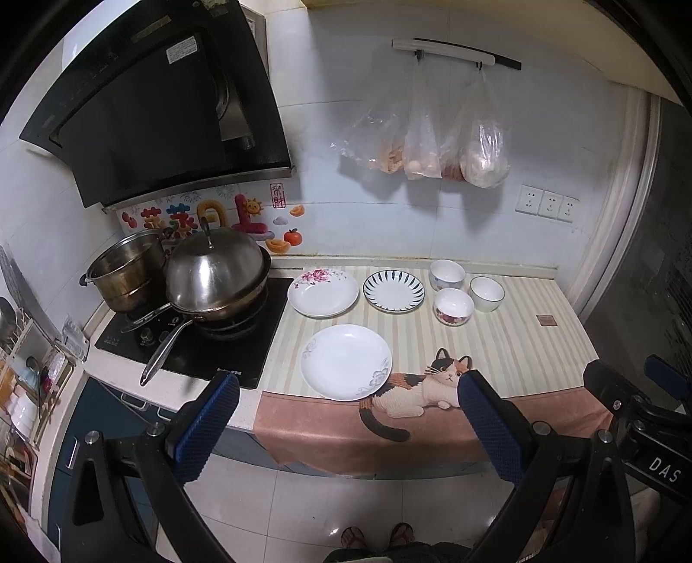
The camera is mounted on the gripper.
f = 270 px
> Tell me if the range hood located at (x=164, y=108) is farther away than the red-flower bowl located at (x=453, y=305). Yes or no?
no
> Which is at less depth: the small brown square located at (x=546, y=319) or the spot at (x=181, y=283)?
the spot at (x=181, y=283)
> how far between the spot at (x=338, y=315) and the blue-striped plate located at (x=394, y=291)
18.6 centimeters
> Along the viewing direction, how far away is the stove located at (x=195, y=347)?
62.5 centimeters
> How far is the white bowl located at (x=487, y=293) from the spot at (x=301, y=163)?
64.3 centimeters
